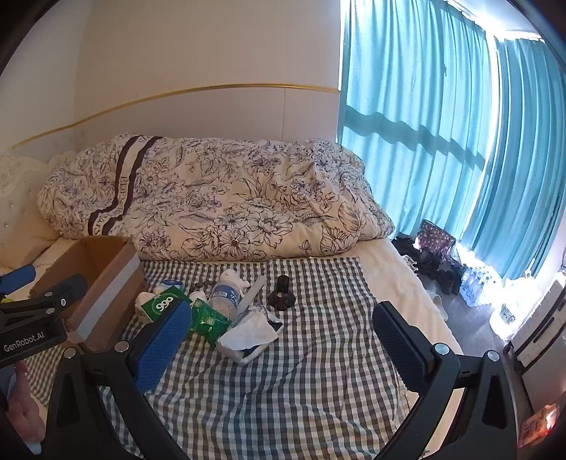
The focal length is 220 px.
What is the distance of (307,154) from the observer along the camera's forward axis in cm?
77.6

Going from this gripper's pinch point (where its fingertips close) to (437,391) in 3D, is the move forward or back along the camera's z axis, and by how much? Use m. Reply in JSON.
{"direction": "back", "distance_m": 0.088}

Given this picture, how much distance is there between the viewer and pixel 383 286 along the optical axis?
52.1 cm

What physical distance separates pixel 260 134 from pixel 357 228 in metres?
0.917

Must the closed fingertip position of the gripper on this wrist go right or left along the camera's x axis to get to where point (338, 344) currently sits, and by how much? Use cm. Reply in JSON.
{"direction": "right", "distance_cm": 10.8}

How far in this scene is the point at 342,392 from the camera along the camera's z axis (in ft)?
0.966

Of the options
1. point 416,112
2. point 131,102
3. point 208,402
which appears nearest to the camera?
point 208,402

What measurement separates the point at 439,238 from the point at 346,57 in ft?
5.311

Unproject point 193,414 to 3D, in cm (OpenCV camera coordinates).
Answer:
(-14.7, 29.1, 24.9)

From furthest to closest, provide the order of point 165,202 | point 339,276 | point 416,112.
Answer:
1. point 416,112
2. point 165,202
3. point 339,276

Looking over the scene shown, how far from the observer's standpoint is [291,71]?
1009 mm

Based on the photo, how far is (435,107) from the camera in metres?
1.106

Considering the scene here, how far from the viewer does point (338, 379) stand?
12.55 inches

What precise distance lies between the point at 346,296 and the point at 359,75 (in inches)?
53.54

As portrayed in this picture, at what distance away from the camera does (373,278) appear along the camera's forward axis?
0.547 meters

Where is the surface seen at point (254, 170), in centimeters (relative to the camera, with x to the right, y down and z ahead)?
(-10.3, -24.9, 77.8)

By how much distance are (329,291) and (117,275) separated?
1.609ft

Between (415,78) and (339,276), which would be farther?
(415,78)

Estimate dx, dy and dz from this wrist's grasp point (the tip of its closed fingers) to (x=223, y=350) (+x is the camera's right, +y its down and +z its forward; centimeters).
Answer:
(-10.5, 16.1, 20.8)

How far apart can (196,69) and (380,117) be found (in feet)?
4.036

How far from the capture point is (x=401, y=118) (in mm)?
1194

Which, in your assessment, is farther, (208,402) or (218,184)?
(218,184)

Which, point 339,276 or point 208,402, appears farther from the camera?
point 339,276

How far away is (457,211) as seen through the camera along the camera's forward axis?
1.545m

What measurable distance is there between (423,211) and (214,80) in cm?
188.2

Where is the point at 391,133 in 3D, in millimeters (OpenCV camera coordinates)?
(753, -725, 1255)

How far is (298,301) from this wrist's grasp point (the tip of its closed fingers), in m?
0.387
